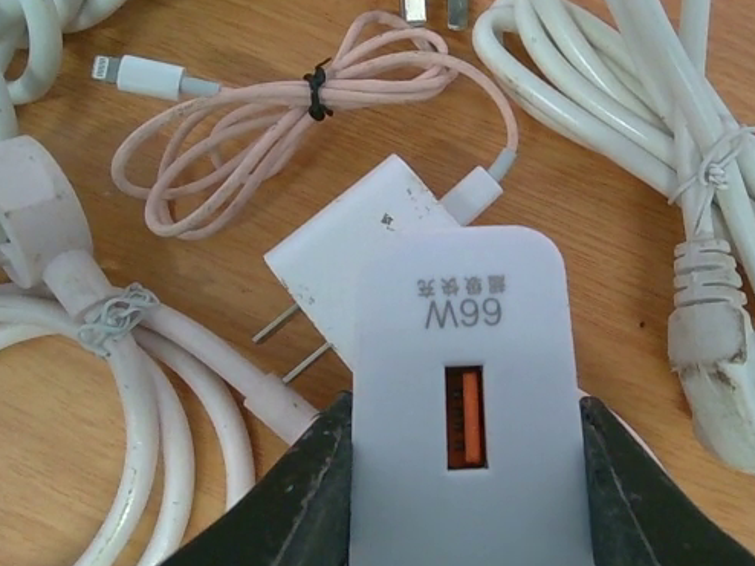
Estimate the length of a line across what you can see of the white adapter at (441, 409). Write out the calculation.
Real span ≈ 2.8 cm
Endpoints: (353, 409), (578, 409)
Span in pixels = 578 - 353 = 225 px
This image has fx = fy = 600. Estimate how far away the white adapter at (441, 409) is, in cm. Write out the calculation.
Distance = focal length · real span / span in pixels = 600 · 2.8 / 225 = 7.5 cm
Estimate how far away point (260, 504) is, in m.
0.059
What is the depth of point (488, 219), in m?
0.174
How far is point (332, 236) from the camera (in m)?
0.145
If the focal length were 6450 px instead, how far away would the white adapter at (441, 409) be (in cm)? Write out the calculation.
Distance = focal length · real span / span in pixels = 6450 · 2.8 / 225 = 80.3 cm
